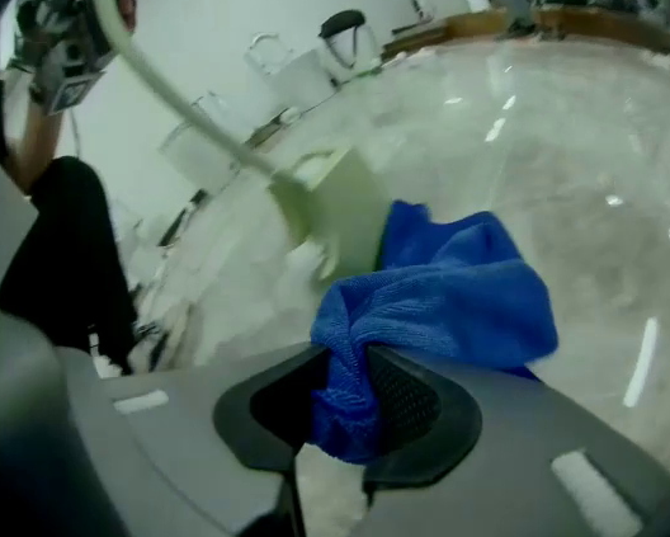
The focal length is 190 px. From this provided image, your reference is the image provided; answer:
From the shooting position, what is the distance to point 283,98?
1194 mm

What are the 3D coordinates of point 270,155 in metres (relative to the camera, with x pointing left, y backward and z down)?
(0.340, -0.863, -0.569)

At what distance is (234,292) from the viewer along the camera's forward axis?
0.34 metres

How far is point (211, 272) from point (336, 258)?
45.0 cm

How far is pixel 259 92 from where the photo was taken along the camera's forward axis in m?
1.40

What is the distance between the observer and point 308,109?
1.21 m

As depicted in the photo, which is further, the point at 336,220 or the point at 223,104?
the point at 223,104

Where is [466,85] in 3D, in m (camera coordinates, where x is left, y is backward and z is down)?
(-0.322, -0.282, -0.451)

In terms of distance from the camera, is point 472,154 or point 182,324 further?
point 182,324

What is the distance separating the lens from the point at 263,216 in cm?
44.3

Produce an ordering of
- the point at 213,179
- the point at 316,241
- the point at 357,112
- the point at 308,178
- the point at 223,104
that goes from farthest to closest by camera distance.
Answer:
the point at 223,104, the point at 213,179, the point at 357,112, the point at 316,241, the point at 308,178

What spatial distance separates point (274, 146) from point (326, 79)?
30.87 inches

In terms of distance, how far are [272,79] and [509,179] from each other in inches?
69.51

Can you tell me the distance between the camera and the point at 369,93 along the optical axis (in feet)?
2.05

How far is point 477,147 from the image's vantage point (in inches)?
7.26

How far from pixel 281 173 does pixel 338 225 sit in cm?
6.0

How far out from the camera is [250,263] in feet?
1.17

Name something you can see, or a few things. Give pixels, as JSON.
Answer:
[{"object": "blue cloth", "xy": [447, 292]}]
